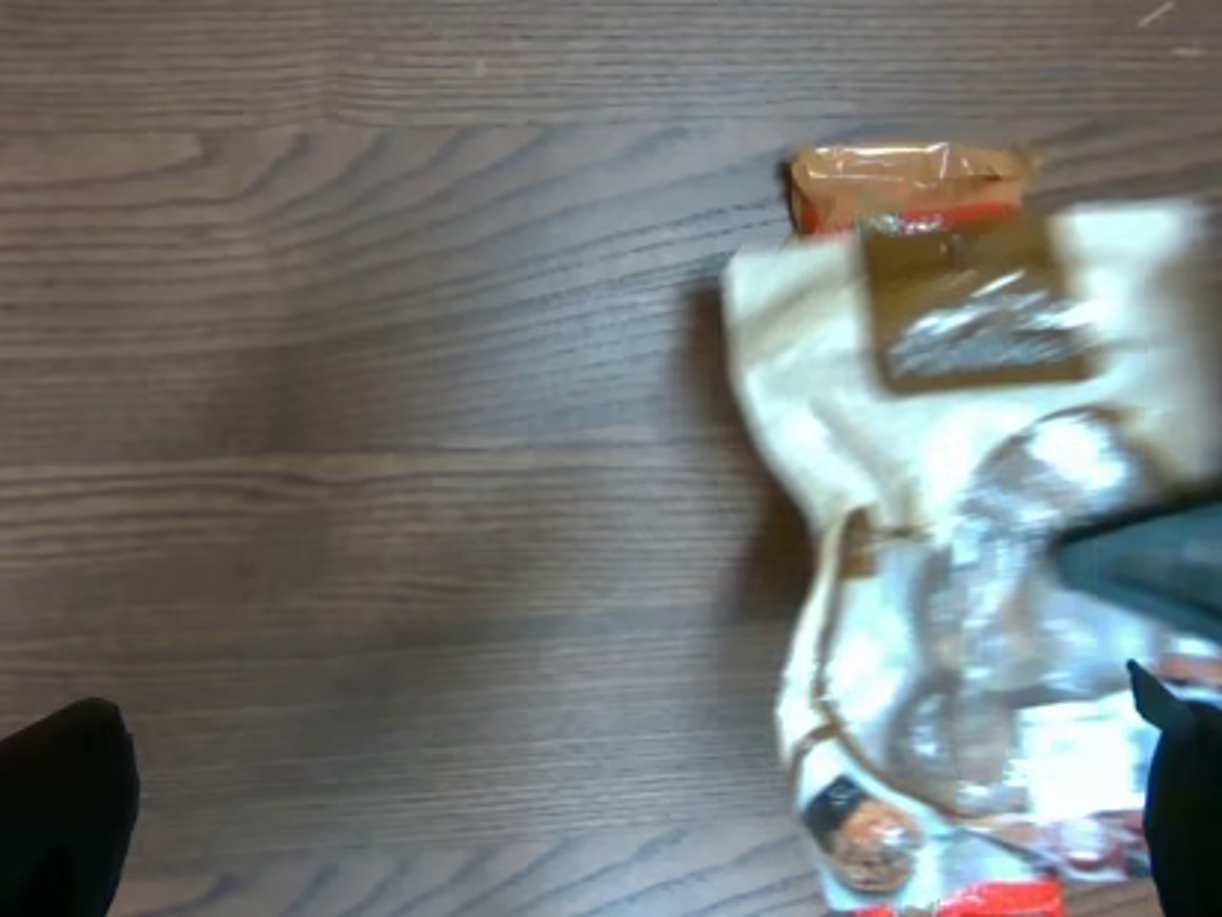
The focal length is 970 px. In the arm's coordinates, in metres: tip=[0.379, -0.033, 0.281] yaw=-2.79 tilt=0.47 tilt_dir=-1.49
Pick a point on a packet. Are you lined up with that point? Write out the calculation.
Packet: at (968, 743)
Where the gripper would land: (527, 493)
Error right in the picture ≈ 0.143 m
Error up in the picture ≈ -0.075 m
Picture right, in the arm's axes = (cos(yaw), sin(yaw)) = (cos(-2.79), sin(-2.79)) = (-0.939, -0.344)
Picture up, in the arm's axes = (-sin(yaw), cos(yaw)) = (0.344, -0.939)
Move = error right × picture right + error up × picture up = 0.143 × (-0.939, -0.344) + (-0.075) × (0.344, -0.939) = (-0.160, 0.021) m
Goal = tip + move = (0.379, -0.033) + (-0.160, 0.021) = (0.219, -0.012) m
Distance to move = √((-0.160)² + 0.021²) = 0.161 m
Lined up (within 0.02 m)? 0.161 ≥ 0.02, so no
